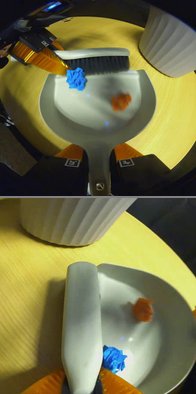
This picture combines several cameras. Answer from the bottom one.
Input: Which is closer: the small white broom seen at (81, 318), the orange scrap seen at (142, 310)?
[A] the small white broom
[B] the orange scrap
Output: A
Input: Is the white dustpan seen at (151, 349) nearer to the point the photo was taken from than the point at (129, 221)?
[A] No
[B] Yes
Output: B
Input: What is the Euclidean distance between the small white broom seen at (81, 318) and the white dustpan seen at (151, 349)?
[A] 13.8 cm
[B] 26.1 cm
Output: A
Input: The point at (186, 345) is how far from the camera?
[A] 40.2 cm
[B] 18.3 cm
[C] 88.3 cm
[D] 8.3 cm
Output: B
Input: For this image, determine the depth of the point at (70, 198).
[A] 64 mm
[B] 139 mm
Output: B
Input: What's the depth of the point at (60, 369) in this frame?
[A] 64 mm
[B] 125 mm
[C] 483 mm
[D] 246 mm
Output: B
